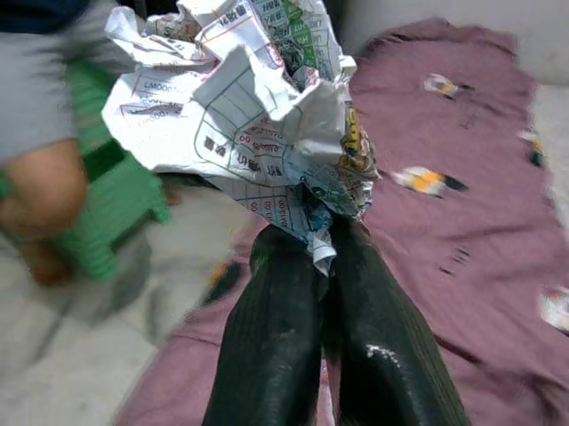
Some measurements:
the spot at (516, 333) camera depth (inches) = 15.6
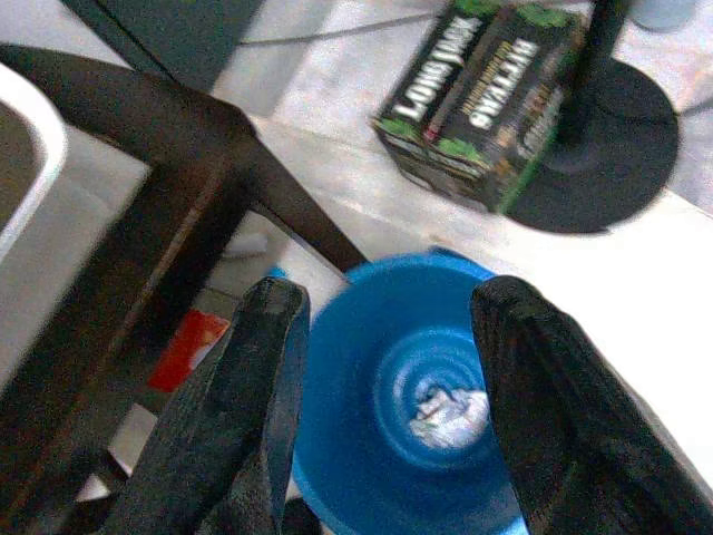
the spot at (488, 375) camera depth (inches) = 3.7
